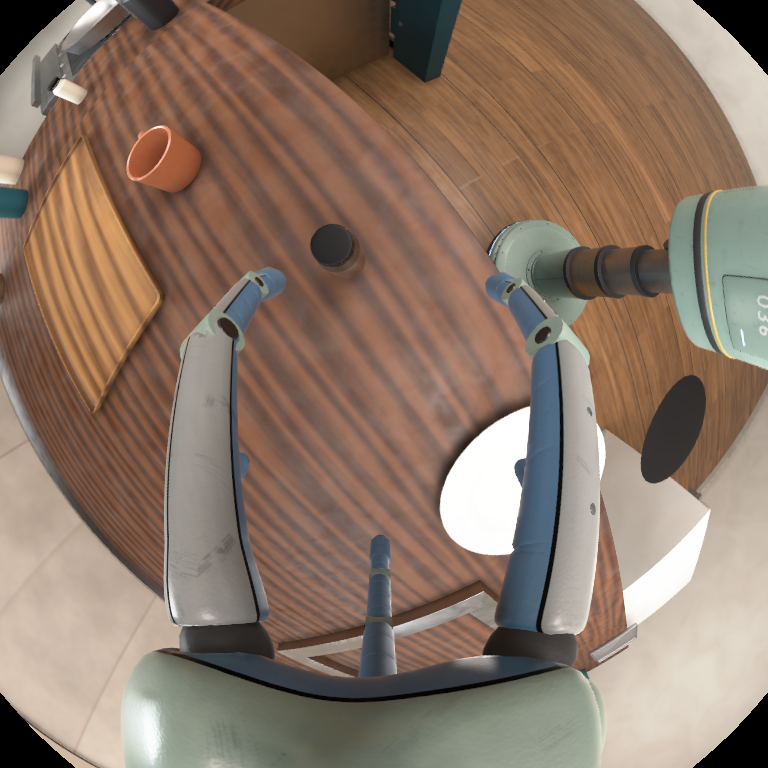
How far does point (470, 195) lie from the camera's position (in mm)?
1071

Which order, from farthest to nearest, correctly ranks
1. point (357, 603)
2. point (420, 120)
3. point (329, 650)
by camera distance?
1. point (420, 120)
2. point (329, 650)
3. point (357, 603)

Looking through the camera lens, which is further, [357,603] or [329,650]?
[329,650]

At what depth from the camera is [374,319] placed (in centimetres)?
33.2

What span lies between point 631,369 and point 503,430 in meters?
1.59

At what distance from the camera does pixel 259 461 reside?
15.20 inches

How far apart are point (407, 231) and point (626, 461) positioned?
1562 millimetres

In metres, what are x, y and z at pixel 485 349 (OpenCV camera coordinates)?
(0.122, -0.041, 0.341)

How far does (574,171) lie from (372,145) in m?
1.44

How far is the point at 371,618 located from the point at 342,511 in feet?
0.99

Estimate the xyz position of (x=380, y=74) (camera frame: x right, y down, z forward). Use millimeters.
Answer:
(-17, -1491, 870)

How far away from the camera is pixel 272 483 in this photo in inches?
15.61

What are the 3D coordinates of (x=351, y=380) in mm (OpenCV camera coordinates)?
(-39, -4, 352)

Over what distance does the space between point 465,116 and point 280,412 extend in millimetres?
1495

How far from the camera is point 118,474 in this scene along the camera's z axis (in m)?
0.41

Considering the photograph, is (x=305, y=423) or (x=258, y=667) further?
(x=305, y=423)

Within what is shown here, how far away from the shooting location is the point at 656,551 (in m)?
0.67

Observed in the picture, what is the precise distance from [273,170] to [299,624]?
2.850ft

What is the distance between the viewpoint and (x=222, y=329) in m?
0.07

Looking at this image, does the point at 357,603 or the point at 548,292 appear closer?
the point at 357,603

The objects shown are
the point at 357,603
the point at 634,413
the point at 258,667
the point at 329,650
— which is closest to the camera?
the point at 258,667

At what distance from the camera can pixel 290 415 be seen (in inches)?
14.39

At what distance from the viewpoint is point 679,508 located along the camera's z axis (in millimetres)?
712
